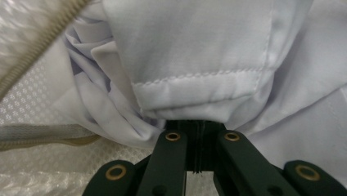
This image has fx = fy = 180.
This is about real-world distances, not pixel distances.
Prompt: What distance separates point (236, 73) from point (182, 56)? Round it.
Response: 1 inch

Prompt: Tell me the distance between the camera and point (218, 28).
A) 6 inches
B) 3 inches
C) 2 inches
D) 4 inches
Response: B) 3 inches

Prompt: Tell me the distance from the viewpoint to the shirt located at (196, 61).
A) 6 inches
B) 3 inches
C) 13 inches
D) 27 inches
Response: B) 3 inches

Prompt: How far away does point (236, 73) sit from the point where this was shot?
A) 3 inches
B) 2 inches
C) 9 inches
D) 5 inches
Response: A) 3 inches

Prompt: what depth is point (264, 69) at
A) 3 inches
B) 6 inches
Response: A) 3 inches

